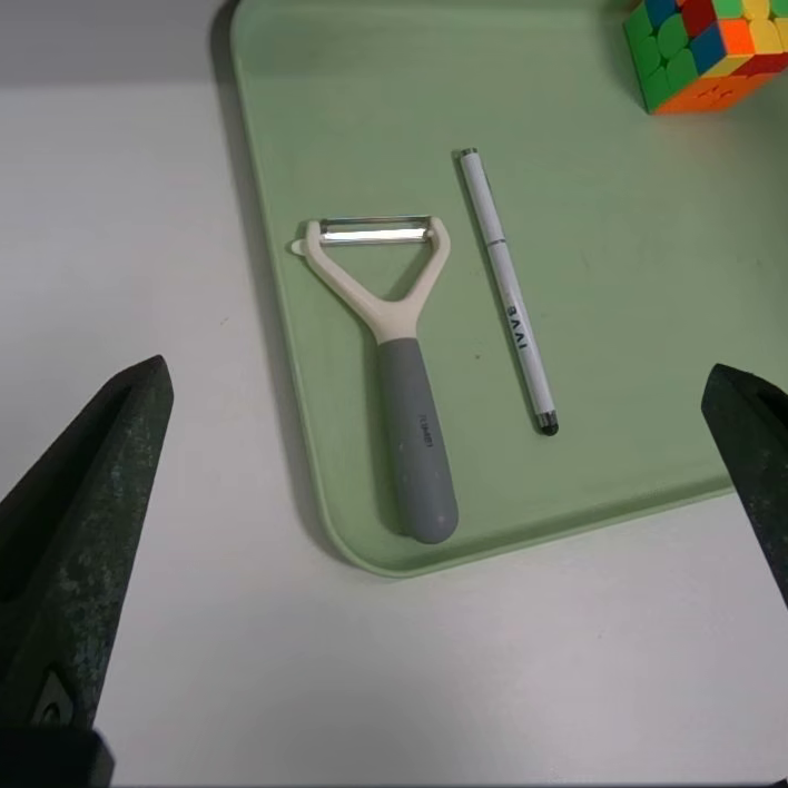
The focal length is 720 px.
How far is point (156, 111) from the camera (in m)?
0.305
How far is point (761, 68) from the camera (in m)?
0.355
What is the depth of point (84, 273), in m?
0.285
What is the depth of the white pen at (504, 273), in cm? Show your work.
True size ≈ 14.0 cm
Opposite edges: (467, 149), (552, 435)
Size in the image = √((552 - 467)² + (435 - 149)²) = 298 px
Distance = focal length · true size / size in the image = 720 · 14.0 / 298 = 33.8 cm
